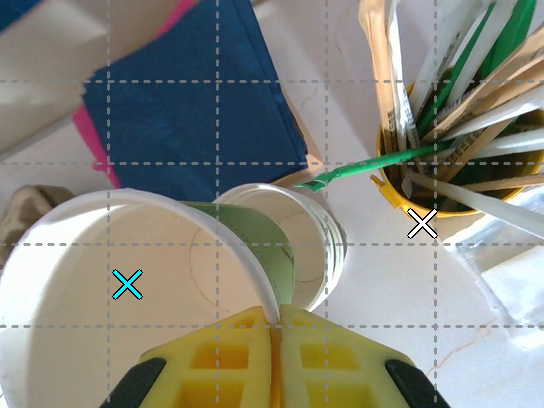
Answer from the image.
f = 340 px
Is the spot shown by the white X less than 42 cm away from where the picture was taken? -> Yes.
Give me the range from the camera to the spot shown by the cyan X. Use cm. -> 13.0
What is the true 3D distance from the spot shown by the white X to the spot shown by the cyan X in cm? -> 26.8
